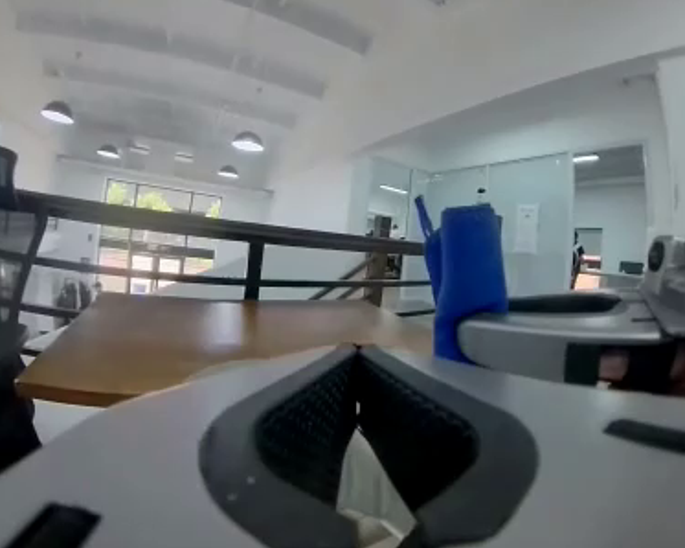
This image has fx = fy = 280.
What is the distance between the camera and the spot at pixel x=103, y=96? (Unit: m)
3.802 m
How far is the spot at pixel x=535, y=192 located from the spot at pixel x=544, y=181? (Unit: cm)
19.0 cm
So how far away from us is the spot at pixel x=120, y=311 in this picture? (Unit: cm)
65.4 cm
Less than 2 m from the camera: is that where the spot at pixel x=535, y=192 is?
no
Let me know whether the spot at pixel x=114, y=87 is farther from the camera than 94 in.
yes
